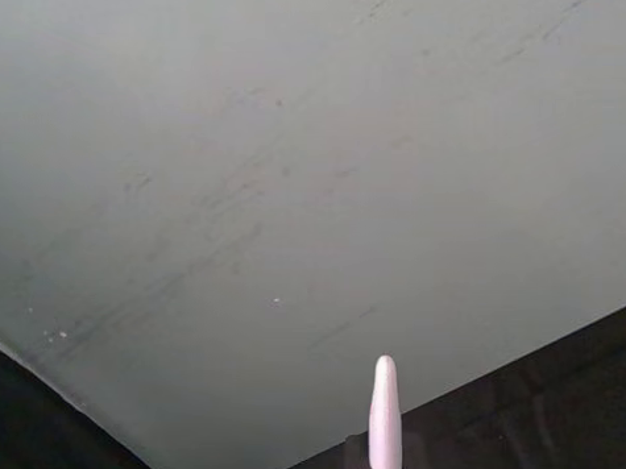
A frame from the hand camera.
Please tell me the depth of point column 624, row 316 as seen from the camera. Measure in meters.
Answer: 0.351 meters.
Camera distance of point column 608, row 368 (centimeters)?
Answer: 32.6 centimeters.
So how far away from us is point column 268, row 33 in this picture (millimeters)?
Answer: 606 millimeters.
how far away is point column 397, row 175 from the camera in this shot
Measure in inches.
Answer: 25.8 inches.
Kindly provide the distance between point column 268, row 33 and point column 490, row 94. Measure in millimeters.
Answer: 267 millimeters.
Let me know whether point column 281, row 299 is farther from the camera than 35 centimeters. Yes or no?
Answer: Yes.
